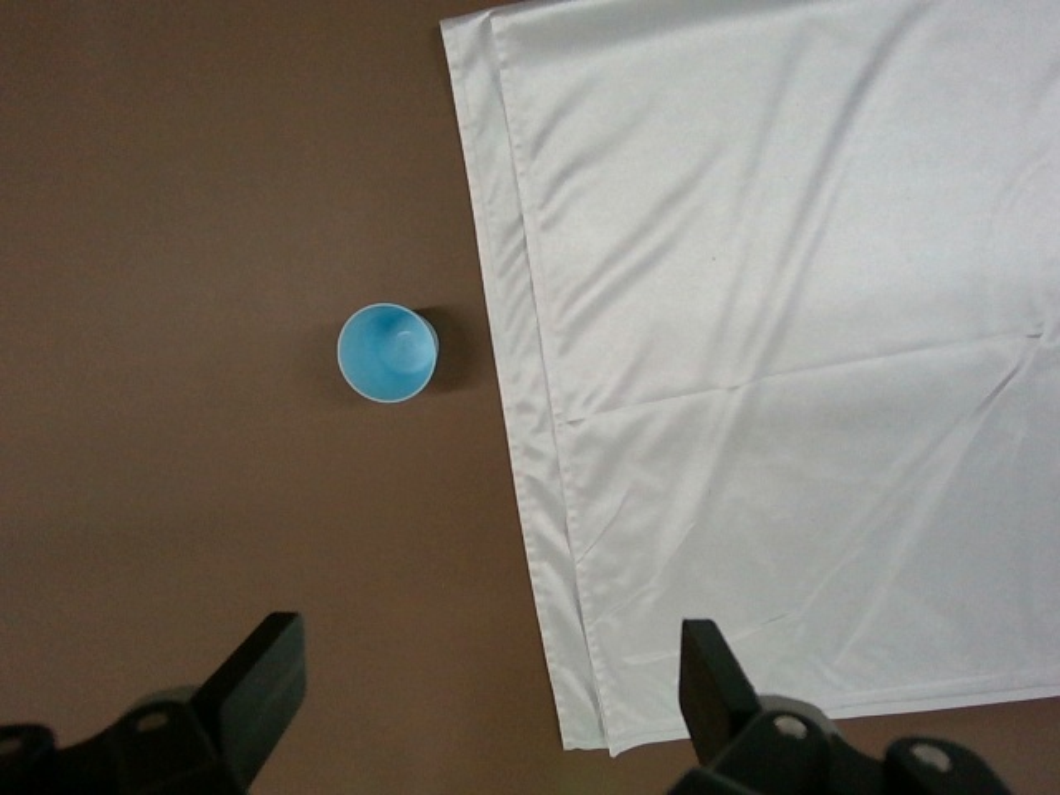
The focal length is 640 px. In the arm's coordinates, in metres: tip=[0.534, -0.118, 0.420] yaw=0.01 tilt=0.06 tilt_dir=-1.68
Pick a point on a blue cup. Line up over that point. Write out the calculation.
Blue cup: pixel (388, 346)
Where the gripper would land: (527, 405)
Error right in the picture ≈ -0.123 m
Error up in the picture ≈ 0.055 m
Picture right, in the arm's axes = (cos(yaw), sin(yaw)) = (cos(0.01), sin(0.01)) = (1.000, 0.010)
Picture up, in the arm's axes = (-sin(yaw), cos(yaw)) = (-0.010, 1.000)
Move = error right × picture right + error up × picture up = -0.123 × (1.000, 0.010) + 0.055 × (-0.010, 1.000) = (-0.124, 0.054) m
Goal = tip + move = (0.534, -0.118) + (-0.124, 0.054) = (0.410, -0.064) m
Length of the move = √((-0.124)² + 0.054²) = 0.135 m
Already lined up (within 0.02 m)? 0.135 ≥ 0.02, so no
